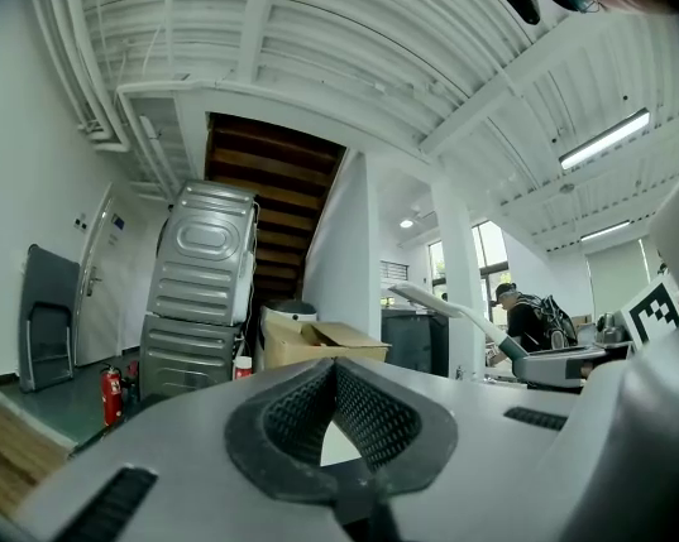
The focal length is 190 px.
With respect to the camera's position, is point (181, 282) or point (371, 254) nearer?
point (181, 282)

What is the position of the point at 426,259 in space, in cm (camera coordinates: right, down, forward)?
(289.7, -37.3, 605.3)

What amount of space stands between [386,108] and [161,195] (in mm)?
2965

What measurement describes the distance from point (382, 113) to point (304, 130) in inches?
28.28

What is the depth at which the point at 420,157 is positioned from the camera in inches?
61.51

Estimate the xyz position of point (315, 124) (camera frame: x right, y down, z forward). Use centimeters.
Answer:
(-17.6, -114.5, 125.8)

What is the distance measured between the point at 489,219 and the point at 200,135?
3.78m

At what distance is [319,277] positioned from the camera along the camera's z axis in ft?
7.37

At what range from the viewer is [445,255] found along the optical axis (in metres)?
1.70

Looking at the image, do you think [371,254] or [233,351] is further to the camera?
[371,254]

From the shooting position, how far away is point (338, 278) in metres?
1.75

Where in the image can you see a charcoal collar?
(253, 454)

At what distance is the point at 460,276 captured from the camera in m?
1.52

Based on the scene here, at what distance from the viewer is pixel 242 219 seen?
1026 millimetres

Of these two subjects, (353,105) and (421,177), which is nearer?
(353,105)

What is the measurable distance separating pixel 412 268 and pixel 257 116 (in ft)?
18.69

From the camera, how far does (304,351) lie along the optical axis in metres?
0.77

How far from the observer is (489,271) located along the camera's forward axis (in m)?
5.24
